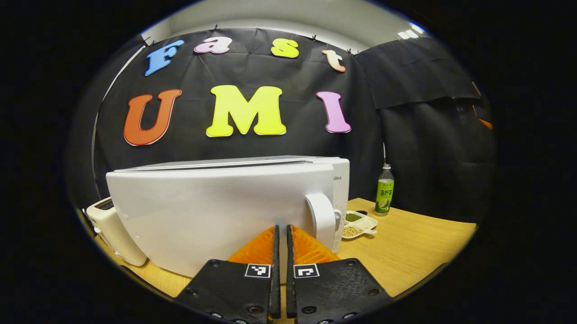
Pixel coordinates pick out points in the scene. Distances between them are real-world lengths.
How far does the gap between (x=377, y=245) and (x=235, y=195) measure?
387mm

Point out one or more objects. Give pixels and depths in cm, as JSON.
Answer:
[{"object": "microwave", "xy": [225, 211], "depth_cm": 12.9}]

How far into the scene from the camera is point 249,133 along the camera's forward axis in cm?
62.0

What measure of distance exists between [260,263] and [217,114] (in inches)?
25.79

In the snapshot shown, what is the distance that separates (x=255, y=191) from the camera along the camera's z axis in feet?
0.45

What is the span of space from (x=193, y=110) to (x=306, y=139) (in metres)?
0.58

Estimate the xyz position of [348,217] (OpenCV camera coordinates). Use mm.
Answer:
(221, 219, 453)

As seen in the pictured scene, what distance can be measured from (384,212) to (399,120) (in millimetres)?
765

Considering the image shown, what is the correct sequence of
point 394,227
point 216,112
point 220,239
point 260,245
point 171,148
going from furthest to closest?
point 216,112, point 171,148, point 394,227, point 220,239, point 260,245

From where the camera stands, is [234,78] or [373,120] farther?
[373,120]

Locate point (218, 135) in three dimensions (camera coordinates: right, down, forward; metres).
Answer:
(-0.297, -0.138, 0.566)

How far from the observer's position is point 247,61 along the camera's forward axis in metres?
0.60

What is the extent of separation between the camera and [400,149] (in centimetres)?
78.5

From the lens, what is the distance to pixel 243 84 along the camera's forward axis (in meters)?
0.60

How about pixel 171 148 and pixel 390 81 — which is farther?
pixel 390 81

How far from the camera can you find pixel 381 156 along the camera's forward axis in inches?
35.96

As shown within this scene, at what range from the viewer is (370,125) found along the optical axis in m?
0.89

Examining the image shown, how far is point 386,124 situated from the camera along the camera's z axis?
0.86 meters
